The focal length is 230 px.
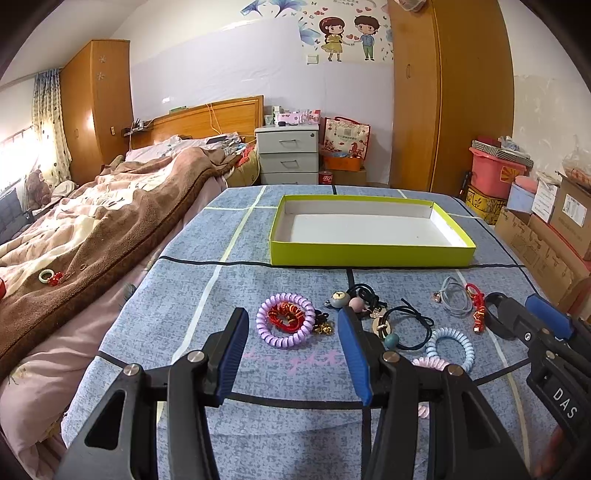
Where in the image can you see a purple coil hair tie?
(285, 325)

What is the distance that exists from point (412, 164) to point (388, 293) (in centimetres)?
133.9

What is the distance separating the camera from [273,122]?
5.179ft

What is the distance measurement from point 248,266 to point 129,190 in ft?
3.000

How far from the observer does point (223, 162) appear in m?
1.230

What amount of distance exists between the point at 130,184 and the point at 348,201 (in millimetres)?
1103

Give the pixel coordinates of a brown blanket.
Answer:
(96, 229)

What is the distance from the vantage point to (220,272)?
26.4cm

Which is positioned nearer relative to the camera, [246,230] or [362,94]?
[246,230]

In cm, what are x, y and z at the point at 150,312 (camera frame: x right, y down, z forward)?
(-15.5, 6.4, 20.9)

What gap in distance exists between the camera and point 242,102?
58.34 inches

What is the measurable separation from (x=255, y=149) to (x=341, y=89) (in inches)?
34.12

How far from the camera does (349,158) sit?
154.7 centimetres

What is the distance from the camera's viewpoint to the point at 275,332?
7.72 inches

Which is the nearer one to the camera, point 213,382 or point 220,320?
point 213,382

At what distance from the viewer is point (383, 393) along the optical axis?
0.205ft

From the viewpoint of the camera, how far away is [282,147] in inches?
51.77

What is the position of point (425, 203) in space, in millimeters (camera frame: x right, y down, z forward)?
(242, -92, 354)

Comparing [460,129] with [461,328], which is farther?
[460,129]
